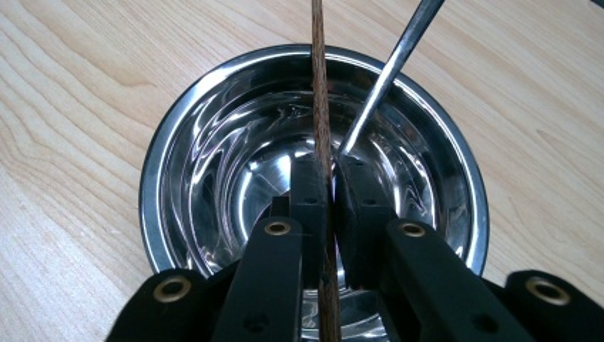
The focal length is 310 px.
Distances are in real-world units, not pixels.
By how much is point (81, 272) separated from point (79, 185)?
0.144 feet

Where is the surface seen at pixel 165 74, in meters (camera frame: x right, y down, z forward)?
(-0.084, -0.059, 0.190)

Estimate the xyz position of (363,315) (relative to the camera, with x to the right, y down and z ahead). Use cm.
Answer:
(2.0, 4.7, 10.0)

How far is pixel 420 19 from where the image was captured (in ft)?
0.455

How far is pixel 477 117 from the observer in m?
0.213

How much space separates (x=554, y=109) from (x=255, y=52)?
225 mm

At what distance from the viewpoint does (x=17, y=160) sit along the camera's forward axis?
15.9cm

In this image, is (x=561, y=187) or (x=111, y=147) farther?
(x=561, y=187)

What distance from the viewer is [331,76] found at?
0.502 feet

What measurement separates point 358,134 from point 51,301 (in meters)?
0.160

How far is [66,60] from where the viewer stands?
0.604 ft

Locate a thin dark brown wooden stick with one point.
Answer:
(319, 86)

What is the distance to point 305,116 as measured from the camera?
166 mm

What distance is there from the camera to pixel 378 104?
0.150m

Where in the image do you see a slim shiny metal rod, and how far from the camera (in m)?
(392, 64), 0.145 m

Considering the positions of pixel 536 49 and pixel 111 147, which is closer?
pixel 111 147

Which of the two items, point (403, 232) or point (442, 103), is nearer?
point (403, 232)

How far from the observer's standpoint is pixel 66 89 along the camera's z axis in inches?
6.97

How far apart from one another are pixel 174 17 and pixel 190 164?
134 millimetres
